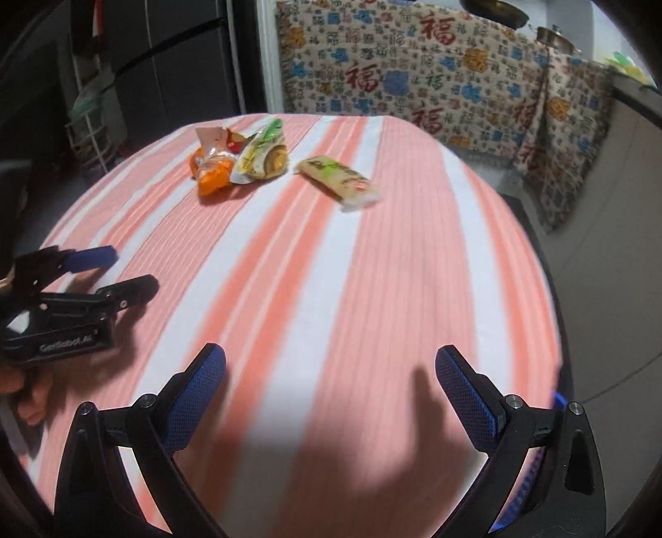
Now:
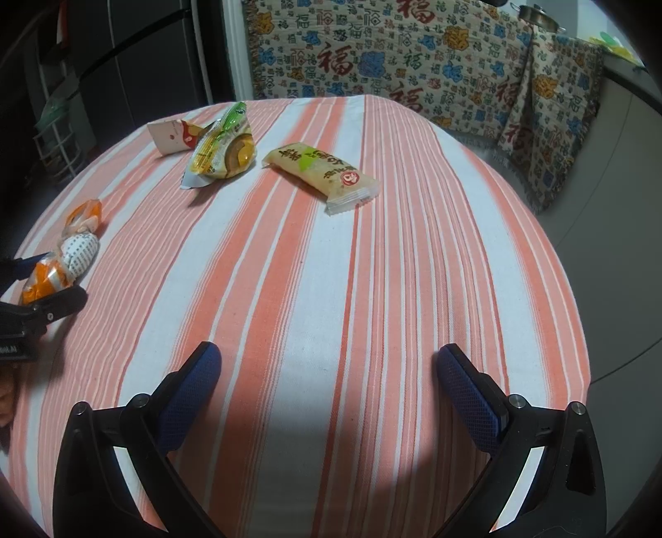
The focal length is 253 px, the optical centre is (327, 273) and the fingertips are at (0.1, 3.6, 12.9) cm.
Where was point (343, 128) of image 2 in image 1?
[362, 144]
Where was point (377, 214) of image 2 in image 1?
[381, 216]
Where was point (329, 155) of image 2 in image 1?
[347, 168]
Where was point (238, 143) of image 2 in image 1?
[274, 152]
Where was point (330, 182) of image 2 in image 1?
[345, 188]
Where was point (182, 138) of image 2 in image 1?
[225, 143]
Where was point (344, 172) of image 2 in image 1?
[358, 181]
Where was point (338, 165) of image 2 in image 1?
[353, 175]
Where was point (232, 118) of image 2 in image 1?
[271, 131]
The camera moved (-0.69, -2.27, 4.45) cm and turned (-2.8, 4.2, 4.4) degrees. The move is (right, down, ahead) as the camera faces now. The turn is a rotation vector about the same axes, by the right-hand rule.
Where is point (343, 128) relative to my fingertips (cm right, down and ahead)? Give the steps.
In image 1: (362, 144)
Lens distortion: too large to triangulate
Depth by eye ~ 24.0 cm
Right of the camera ~ 1.7 cm
Down from the camera ~ -15.7 cm
Offset = (right, down, depth) - fingertips = (1.7, -15.7, 24.0) - (0.1, 3.6, 12.9) = (1.6, -19.3, 11.1) cm
Would closing now pinch that exact spot? no
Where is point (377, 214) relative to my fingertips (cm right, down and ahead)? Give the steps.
In image 1: (381, 216)
Lens distortion: small
With the camera's turn undone = (381, 216) rotated by (2.8, -4.2, -4.4) degrees = (357, 200)
Disparity in x = 357 - 377 = -20 px
Pixels from centre = 357 - 327 = 30 px
Depth = (focal length * move right - pixels from centre * move ahead) / disparity = (253 * (-0.69) - 30 * 4.45) / (-20) = (-174.57 - 133.5) / (-20) = -308.07 / (-20) = 15.4 cm
Right of the camera = (x - centre x) * depth / focal length = (377 - 327) * 15.4 / 253 = 3.0 cm
Down from the camera = (y - centre y) * depth / focal length = (214 - 273) * 15.4 / 253 = -3.6 cm
Offset = (right, down, depth) - fingertips = (3.0, -3.6, 15.4) - (0.1, 3.6, 12.9) = (2.9, -7.2, 2.5) cm
Would closing now pinch that exact spot? no
